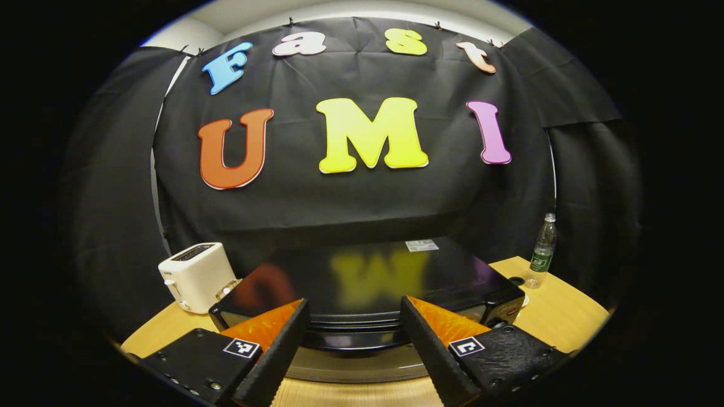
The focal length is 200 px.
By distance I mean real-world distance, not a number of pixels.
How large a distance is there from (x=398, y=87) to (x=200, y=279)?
882 millimetres

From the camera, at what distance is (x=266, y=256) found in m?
0.544

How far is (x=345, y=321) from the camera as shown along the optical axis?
0.452 ft

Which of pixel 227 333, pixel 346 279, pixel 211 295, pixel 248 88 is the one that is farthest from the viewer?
pixel 248 88

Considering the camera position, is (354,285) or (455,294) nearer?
(455,294)

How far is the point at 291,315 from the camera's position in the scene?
0.103 m

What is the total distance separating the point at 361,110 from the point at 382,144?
5.89 inches

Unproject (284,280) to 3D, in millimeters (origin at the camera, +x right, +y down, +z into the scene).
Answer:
(-94, 107, 211)

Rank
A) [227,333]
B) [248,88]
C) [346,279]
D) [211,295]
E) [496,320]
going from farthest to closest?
1. [248,88]
2. [211,295]
3. [346,279]
4. [496,320]
5. [227,333]

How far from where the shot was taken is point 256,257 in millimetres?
542

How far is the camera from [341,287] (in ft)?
0.636

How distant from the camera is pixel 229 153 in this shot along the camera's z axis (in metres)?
0.532

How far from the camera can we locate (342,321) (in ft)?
0.448

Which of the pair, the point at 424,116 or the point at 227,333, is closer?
the point at 227,333

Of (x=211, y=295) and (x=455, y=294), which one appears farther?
(x=211, y=295)

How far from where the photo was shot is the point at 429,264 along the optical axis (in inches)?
9.13

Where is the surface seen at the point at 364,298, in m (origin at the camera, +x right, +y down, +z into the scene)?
(0.003, 0.104, 0.172)

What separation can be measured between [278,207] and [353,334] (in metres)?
0.498

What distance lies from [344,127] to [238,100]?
432 mm

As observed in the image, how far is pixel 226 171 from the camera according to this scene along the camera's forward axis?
0.529m

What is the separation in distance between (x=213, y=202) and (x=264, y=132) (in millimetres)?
313

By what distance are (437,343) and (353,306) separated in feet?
0.347

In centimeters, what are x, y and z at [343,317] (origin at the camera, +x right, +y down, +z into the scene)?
(-1.6, 11.0, 14.3)
